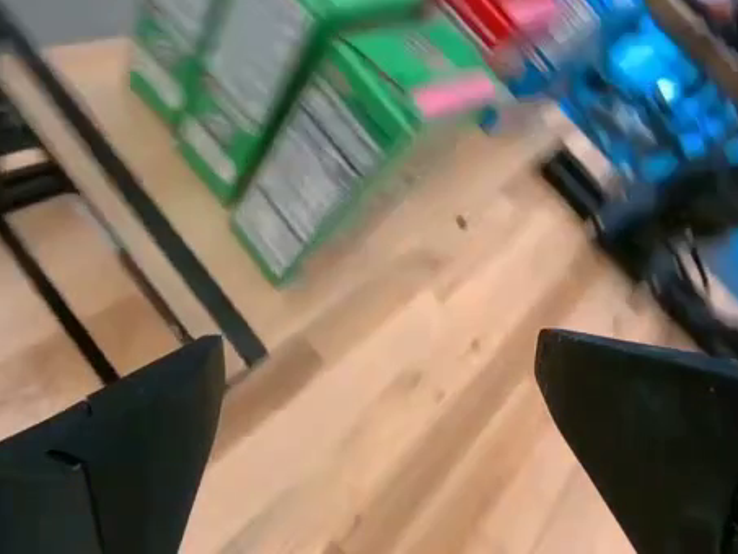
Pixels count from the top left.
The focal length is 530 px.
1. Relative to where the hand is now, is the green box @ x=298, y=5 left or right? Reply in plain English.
The green box @ x=298, y=5 lies to the gripper's left.
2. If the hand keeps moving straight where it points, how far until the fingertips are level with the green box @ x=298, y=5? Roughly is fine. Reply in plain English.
Ignoring sideways offset, the green box @ x=298, y=5 is ahead of the fingertips along the tool axis by 4 inches.
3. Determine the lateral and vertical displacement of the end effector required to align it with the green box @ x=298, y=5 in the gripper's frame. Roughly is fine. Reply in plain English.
Aligning the claw with the green box @ x=298, y=5 in the tool frame takes 1 inch to the left and 3 inches up.
